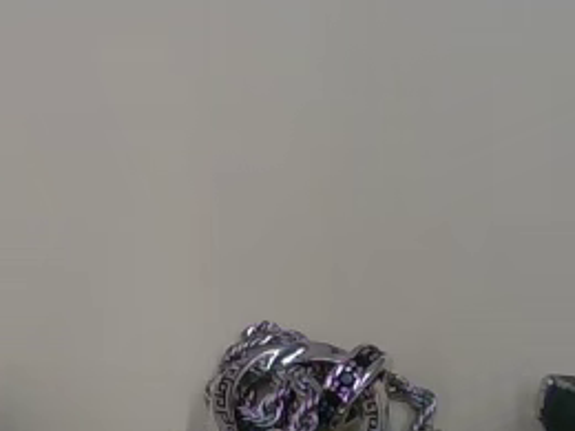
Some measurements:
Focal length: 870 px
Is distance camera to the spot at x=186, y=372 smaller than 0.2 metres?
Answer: Yes
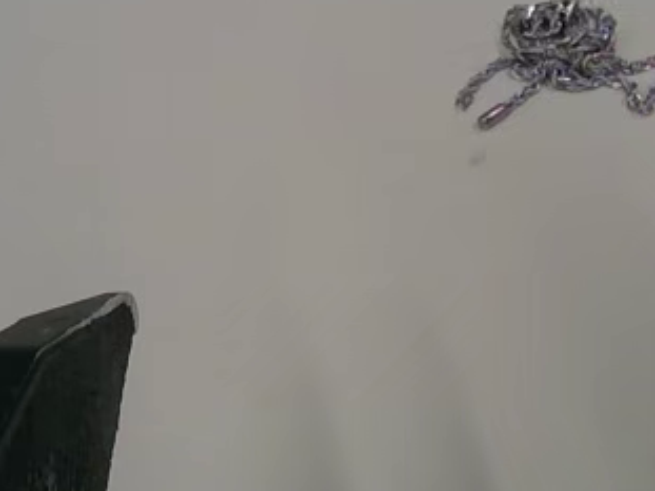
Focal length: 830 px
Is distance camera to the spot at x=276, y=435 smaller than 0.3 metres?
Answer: Yes
